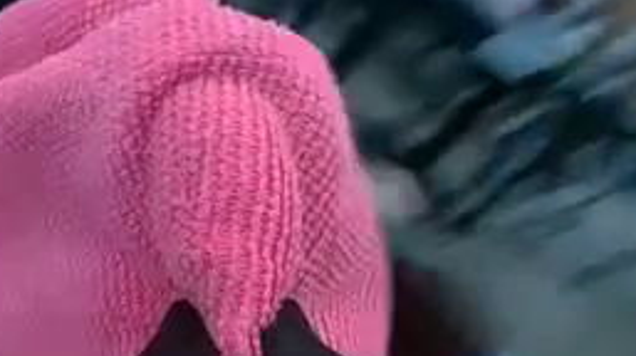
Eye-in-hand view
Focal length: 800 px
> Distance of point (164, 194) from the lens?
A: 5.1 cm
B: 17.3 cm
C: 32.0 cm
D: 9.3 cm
D
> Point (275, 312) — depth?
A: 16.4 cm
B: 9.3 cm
B
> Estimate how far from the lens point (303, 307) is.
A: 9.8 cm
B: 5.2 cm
A
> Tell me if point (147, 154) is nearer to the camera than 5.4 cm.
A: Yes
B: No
B
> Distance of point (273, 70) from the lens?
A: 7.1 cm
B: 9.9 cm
B
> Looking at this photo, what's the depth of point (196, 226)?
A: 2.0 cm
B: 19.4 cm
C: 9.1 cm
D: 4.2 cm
C
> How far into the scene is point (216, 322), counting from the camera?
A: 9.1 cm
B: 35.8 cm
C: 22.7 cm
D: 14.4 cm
A
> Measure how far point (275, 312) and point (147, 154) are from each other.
2.5 cm
